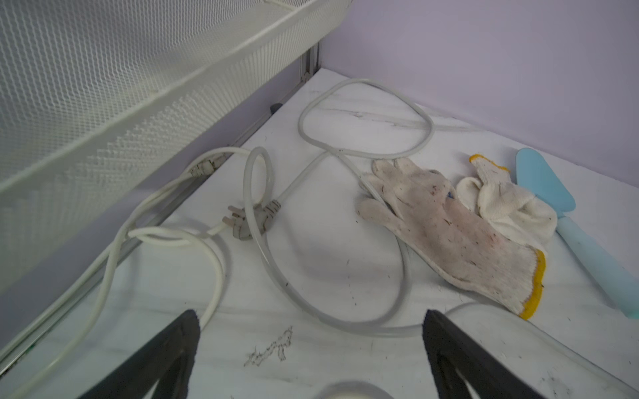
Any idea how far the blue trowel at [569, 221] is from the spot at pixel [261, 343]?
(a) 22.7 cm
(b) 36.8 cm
(b) 36.8 cm
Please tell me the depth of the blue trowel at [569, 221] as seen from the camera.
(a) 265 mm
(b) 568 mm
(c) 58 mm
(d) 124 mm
(a) 265 mm
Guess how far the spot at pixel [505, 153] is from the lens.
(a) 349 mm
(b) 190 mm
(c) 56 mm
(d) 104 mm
(a) 349 mm
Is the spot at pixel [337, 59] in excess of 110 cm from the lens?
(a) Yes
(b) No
(b) No
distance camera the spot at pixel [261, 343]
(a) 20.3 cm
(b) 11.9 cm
(a) 20.3 cm
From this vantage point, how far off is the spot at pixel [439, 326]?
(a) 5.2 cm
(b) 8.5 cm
(b) 8.5 cm
